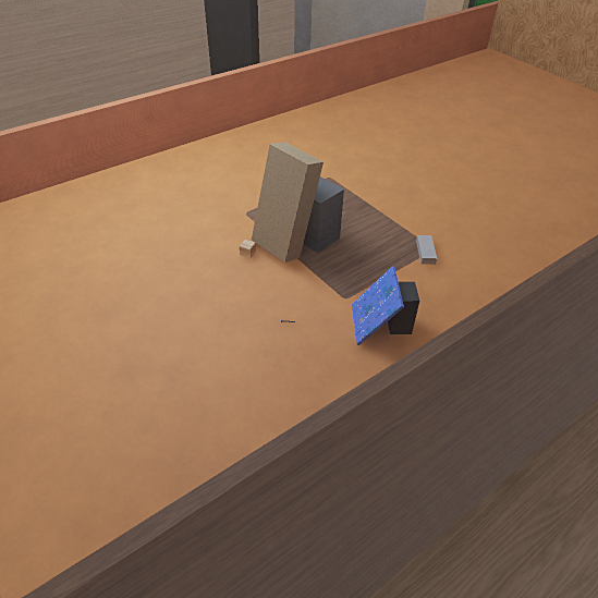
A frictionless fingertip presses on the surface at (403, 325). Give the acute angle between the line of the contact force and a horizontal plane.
0°
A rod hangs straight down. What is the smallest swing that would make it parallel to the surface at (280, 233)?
16°
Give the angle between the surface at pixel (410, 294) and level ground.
0°
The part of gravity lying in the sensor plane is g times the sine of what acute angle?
45°
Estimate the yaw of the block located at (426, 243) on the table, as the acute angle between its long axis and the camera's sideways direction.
89°
